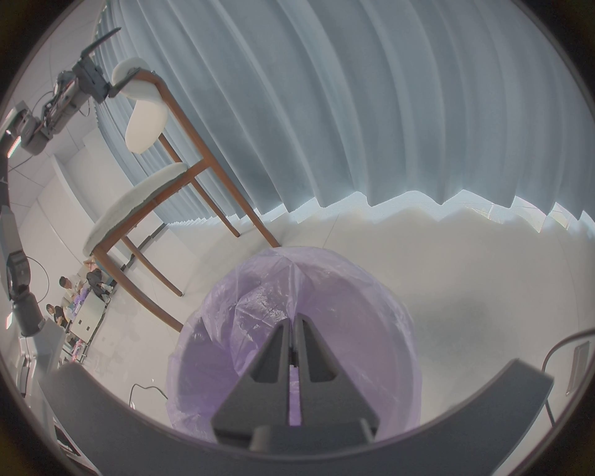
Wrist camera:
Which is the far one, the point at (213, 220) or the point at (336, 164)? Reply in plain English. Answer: The point at (213, 220) lies farther out.
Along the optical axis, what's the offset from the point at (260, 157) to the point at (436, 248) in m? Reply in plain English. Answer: Looks like -0.241 m.
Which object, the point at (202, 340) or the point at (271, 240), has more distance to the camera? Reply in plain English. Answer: The point at (271, 240) sits farther back.
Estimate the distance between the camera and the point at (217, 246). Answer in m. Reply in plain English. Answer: Depth: 0.870 m.
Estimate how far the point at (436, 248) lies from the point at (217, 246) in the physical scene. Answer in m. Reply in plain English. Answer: Close to 0.980 m.
